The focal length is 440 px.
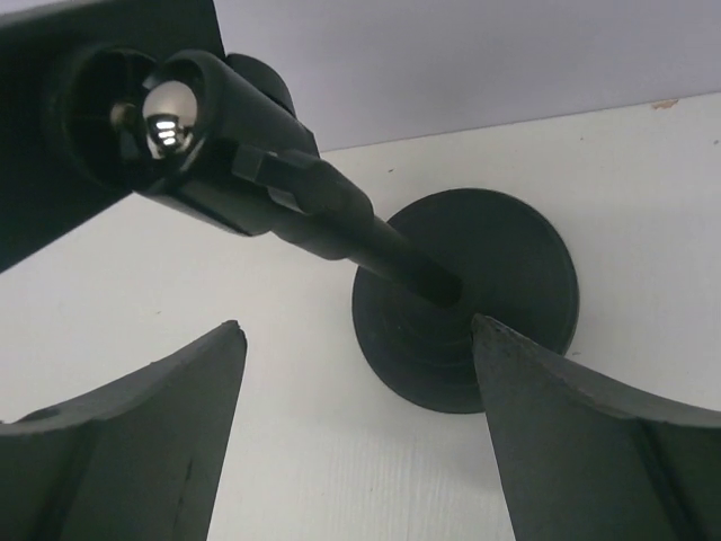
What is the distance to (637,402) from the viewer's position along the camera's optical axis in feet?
0.254

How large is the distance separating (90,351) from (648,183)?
1.332 ft

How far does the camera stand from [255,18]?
18.5 centimetres

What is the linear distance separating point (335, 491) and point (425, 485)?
0.167 ft

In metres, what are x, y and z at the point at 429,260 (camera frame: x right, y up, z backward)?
(0.028, 0.006, -0.179)

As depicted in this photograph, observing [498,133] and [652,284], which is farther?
[498,133]

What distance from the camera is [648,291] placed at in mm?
186

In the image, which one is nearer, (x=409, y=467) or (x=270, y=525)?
(x=409, y=467)

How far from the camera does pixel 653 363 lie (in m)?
0.179

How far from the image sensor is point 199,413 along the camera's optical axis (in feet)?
0.355

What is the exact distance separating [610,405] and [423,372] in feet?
0.458

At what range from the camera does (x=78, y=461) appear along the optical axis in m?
0.063

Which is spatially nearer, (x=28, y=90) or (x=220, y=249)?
(x=28, y=90)

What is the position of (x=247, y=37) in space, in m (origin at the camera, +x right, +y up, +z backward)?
(-0.051, 0.107, -0.196)

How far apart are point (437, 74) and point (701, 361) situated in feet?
0.539

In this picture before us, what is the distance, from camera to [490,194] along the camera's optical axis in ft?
0.737

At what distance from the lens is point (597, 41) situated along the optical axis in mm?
177

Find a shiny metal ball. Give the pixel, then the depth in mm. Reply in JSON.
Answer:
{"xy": [165, 116], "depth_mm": 77}
